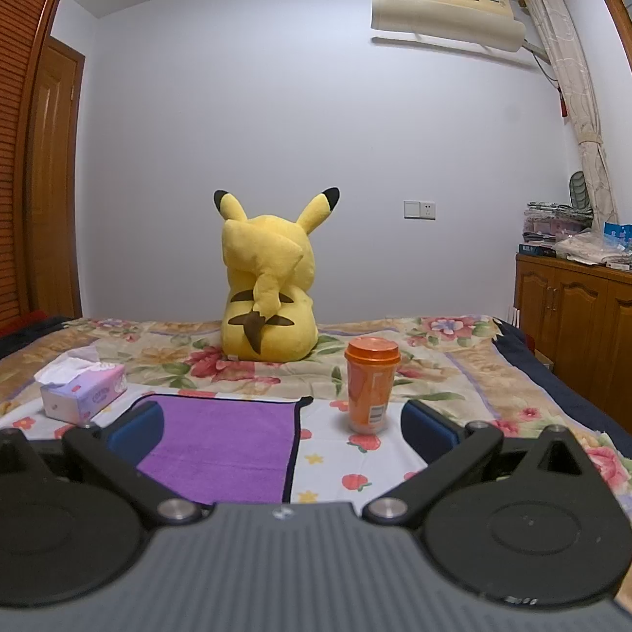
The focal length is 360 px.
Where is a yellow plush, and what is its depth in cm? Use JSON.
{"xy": [267, 251], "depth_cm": 80.4}
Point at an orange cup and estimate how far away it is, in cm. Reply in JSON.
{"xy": [373, 359], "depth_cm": 48.6}
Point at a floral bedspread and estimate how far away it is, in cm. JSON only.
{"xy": [451, 367], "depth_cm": 80.7}
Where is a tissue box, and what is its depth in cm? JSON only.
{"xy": [73, 402], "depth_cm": 49.9}
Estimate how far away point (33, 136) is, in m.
0.869
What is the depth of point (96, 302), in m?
2.017
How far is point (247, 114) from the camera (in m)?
1.689
